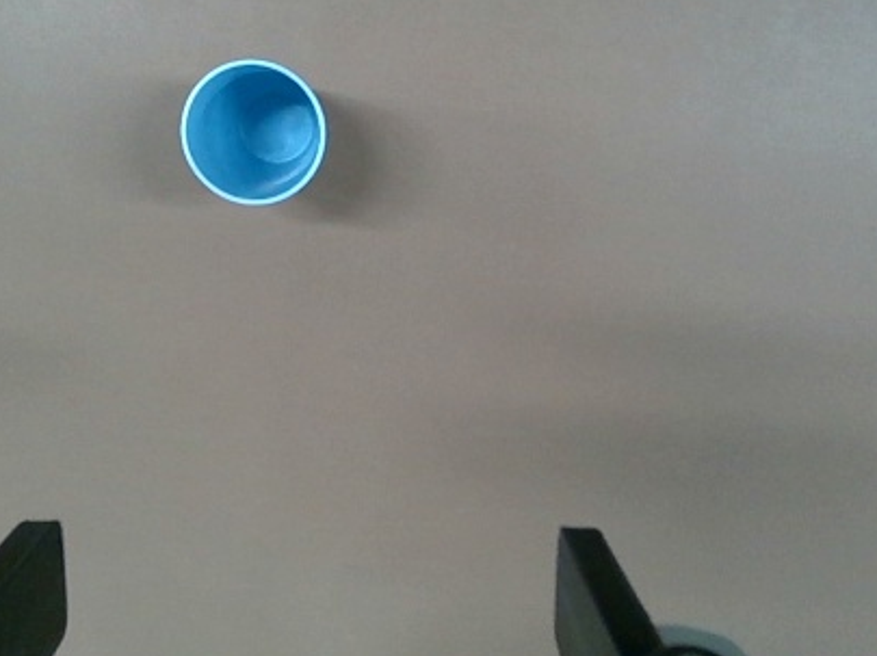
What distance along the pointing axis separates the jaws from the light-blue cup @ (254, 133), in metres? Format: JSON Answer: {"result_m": 0.403}
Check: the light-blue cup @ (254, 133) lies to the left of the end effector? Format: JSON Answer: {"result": true}
